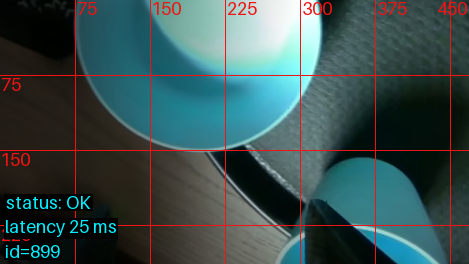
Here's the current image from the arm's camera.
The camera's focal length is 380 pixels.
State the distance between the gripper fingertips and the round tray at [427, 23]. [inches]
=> Right now, the round tray at [427, 23] is 6.5 in from the gripper tips.
